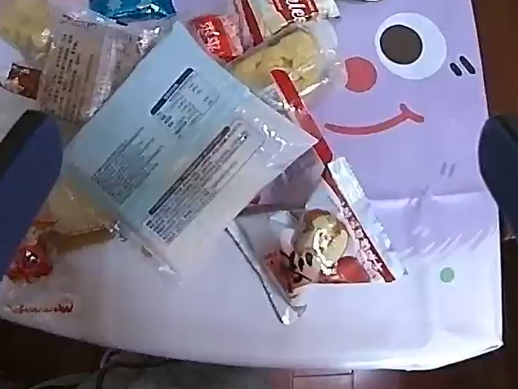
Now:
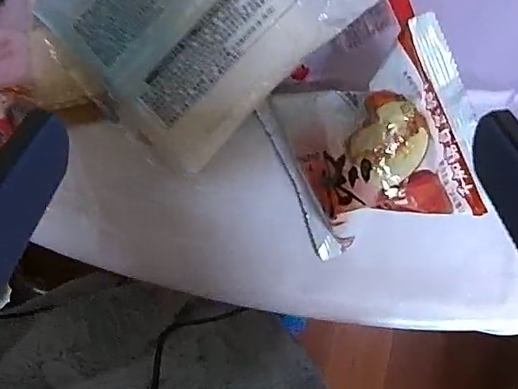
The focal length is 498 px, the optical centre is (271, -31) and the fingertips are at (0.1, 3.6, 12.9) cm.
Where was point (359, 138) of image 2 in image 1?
[301, 239]
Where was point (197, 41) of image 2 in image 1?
[184, 185]
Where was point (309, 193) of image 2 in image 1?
[271, 279]
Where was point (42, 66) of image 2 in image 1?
[63, 205]
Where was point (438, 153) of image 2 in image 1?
[356, 244]
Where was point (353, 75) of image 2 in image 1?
[292, 199]
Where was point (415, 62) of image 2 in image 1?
[334, 189]
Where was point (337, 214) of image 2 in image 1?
[293, 290]
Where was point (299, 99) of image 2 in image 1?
[257, 218]
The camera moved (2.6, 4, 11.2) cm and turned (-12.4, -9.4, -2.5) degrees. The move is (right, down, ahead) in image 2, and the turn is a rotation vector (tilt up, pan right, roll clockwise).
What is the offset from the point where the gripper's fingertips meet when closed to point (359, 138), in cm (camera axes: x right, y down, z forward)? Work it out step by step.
In image 1: (301, 239)
Lens distortion: too large to triangulate
Depth ≈ 19.3 cm
Right of the camera ≈ 3.6 cm
Down from the camera ≈ 6.9 cm
From the fingertips = (right, down, depth) − fingertips = (3.6, 6.9, 19.3) − (0.1, 3.6, 12.9) = (3.5, 3.3, 6.4) cm
Would closing now pinch that exact spot? no
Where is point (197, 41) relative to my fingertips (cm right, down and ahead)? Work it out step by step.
In image 1: (184, 185)
Lens distortion: too large to triangulate
Depth ≈ 23.3 cm
Right of the camera = (x − centre x) × depth / focal length = (197 − 271) × 23.3 / 498 = -3.5 cm
Down from the camera = (y − centre y) × depth / focal length = (41 − (-31)) × 23.3 / 498 = 3.4 cm
From the fingertips = (right, down, depth) − fingertips = (-3.5, 3.4, 23.3) − (0.1, 3.6, 12.9) = (-3.6, -0.2, 10.4) cm
Would closing now pinch that exact spot? no
